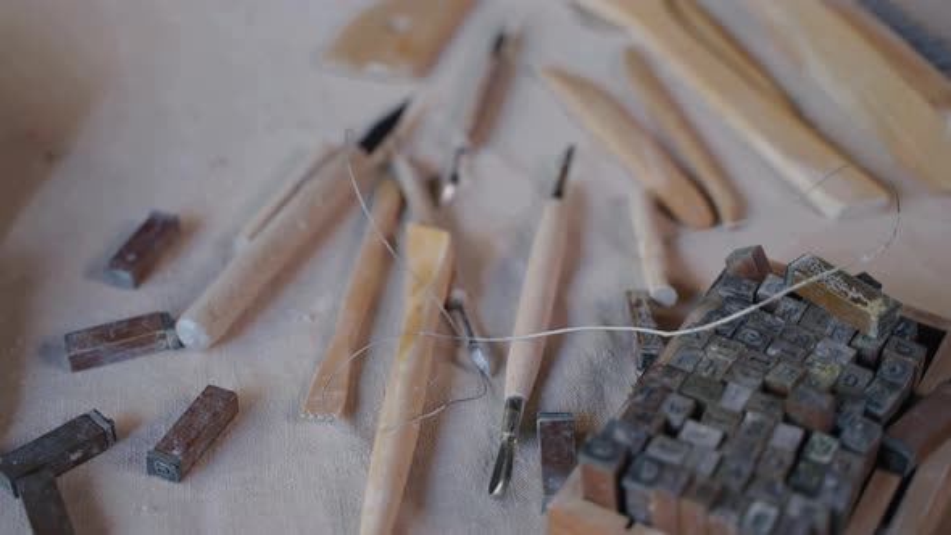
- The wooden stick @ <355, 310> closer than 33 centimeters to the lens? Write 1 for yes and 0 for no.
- 0
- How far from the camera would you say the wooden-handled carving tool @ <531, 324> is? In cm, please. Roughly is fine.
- Roughly 61 centimeters.
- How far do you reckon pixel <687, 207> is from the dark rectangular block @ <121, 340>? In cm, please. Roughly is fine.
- The distance is about 23 centimeters.
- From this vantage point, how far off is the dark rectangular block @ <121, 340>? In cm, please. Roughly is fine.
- It's roughly 61 centimeters from the lens.
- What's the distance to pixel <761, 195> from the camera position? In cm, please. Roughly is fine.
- 68 centimeters from the camera.
